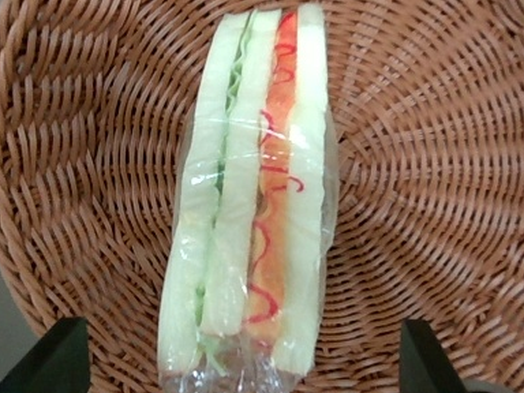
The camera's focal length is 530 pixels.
> How far must you still advance to be level with the round reddish-brown wicker basket at pixel (502, 138)?
96 mm
> At which pixel can you see a sandwich, and how far away, in millimeters?
(258, 220), 170 mm
